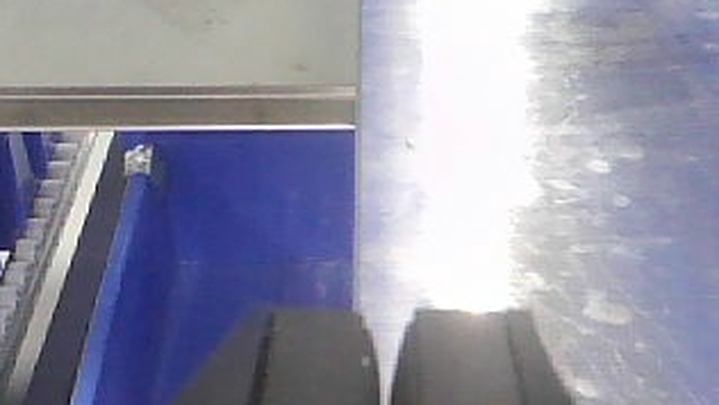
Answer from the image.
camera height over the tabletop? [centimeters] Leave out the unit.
21.8
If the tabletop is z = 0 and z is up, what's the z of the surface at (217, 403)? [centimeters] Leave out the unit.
14.8
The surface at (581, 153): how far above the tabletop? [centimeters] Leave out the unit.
0.0
